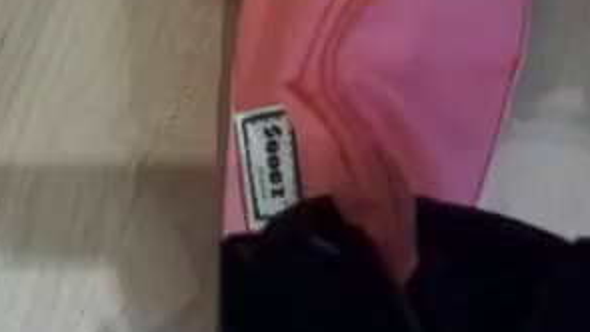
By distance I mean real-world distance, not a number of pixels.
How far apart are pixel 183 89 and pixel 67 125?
43 mm

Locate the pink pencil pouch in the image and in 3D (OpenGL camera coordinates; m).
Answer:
[403,3], at (0.027, 0.042, -0.192)

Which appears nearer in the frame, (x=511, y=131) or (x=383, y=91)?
(x=383, y=91)

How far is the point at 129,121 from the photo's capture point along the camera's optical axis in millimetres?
251

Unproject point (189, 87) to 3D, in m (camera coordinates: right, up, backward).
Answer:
(-0.038, 0.028, -0.259)

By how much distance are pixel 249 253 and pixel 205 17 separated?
0.126 meters

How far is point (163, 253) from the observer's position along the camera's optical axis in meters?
0.248

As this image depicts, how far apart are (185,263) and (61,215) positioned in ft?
0.149

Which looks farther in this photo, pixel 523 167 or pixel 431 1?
pixel 523 167

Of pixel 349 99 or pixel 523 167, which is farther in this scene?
pixel 523 167

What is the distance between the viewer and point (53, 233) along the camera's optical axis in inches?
9.40

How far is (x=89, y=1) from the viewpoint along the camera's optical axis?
0.253 m

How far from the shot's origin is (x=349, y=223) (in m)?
0.177

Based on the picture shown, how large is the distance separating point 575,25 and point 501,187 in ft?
0.247

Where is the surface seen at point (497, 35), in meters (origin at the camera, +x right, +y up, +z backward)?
(0.055, 0.037, -0.210)

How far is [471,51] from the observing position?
0.673 feet

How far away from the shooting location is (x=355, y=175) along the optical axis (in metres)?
0.181

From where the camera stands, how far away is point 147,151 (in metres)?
0.251

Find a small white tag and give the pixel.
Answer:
(269, 173)
